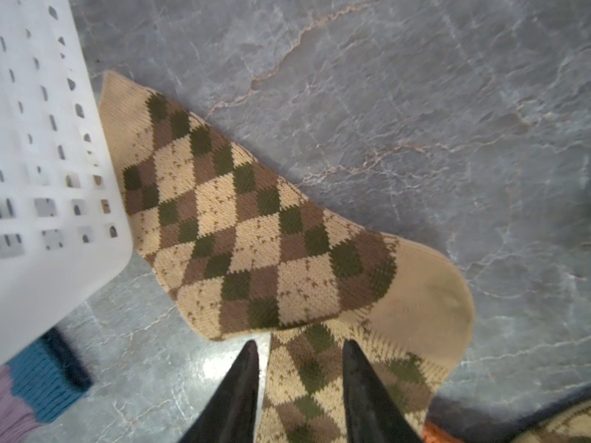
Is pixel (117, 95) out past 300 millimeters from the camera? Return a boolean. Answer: false
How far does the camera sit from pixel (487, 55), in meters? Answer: 0.097 meters
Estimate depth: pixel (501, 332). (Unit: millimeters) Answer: 108 millimeters
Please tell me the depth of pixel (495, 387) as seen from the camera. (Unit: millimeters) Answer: 111 millimeters
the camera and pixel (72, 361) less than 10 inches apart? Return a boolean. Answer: true
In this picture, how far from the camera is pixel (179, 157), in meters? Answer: 0.129 meters
